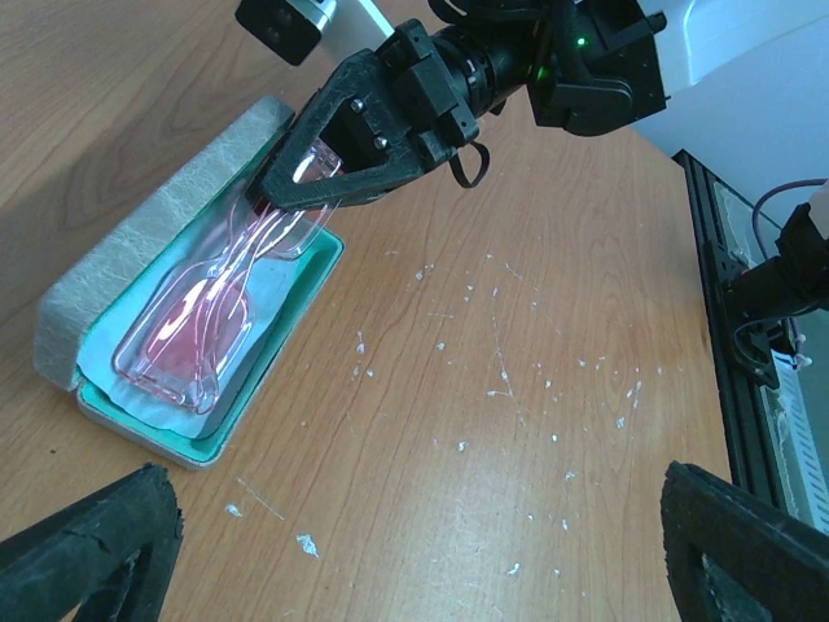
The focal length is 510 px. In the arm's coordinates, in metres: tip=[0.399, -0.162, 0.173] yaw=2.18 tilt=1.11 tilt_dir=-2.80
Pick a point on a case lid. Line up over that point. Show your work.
Case lid: pixel (84, 292)
Going straight down, the gripper lands at: (238, 592)
Gap right in the image: about -0.081 m
Gap up in the image: about 0.074 m
Image right, in the arm's axes = (cos(yaw), sin(yaw)) = (cos(2.18), sin(2.18)) = (-0.572, 0.820)
Image up, in the arm's axes = (-sin(yaw), cos(yaw)) = (-0.820, -0.572)
Move = gap right * image right + gap up * image up = -0.081 * (-0.572, 0.820) + 0.074 * (-0.820, -0.572) = (-0.014, -0.109) m
New position = tip + move = (0.399, -0.162) + (-0.014, -0.109) = (0.385, -0.271) m
Length of the move = sqrt((-0.014)^2 + (-0.109)^2) = 0.110 m
Lined up before moving (within 0.02 m)? 0.110 >= 0.02, so no
